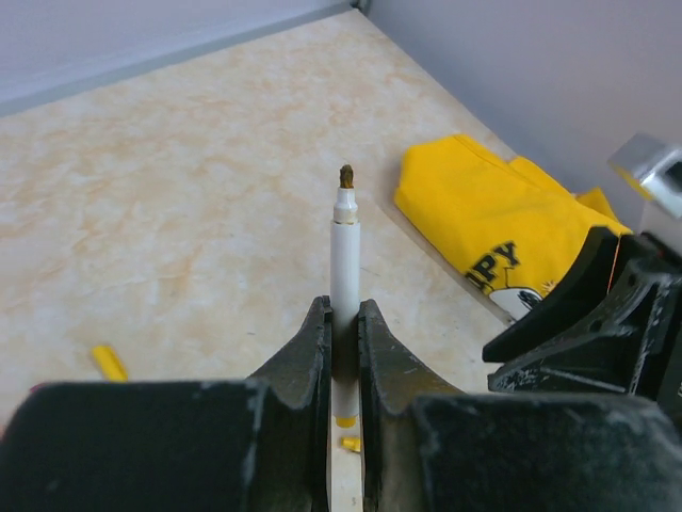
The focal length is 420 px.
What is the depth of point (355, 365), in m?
0.130
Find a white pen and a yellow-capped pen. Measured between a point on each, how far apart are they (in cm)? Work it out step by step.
White pen: at (344, 296), depth ≈ 12.5 cm
Yellow-capped pen: at (110, 365), depth ≈ 34.2 cm
Difference across the image ≈ 21.0 cm
Depth difference = 34.2 - 12.5 = 21.7 cm
Straight-line distance = √(difference across the image² + depth difference²) = √(21.0² + 21.7²) = 30.2 cm
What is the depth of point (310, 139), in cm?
54.7
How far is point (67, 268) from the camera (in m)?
0.376
